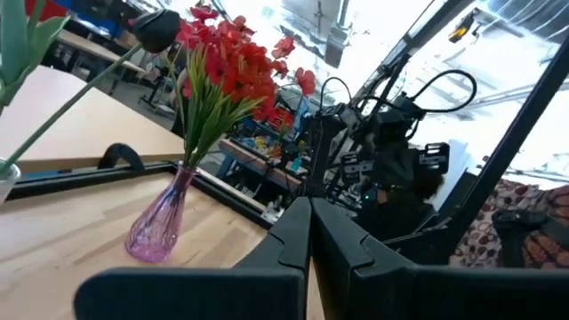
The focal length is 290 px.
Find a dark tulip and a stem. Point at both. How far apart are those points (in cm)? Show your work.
Dark tulip: at (156, 25), depth ≈ 26.9 cm
Stem: at (20, 151), depth ≈ 20.8 cm
Gap across the image ≈ 14.1 cm
Depth gap = 26.9 - 20.8 = 6.1 cm
Straight-line distance = √(gap across the image² + depth gap²) = √(14.1² + 6.1²) = 15.4 cm
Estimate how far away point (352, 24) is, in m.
3.935
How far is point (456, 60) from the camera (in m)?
3.561
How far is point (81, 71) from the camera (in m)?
3.280
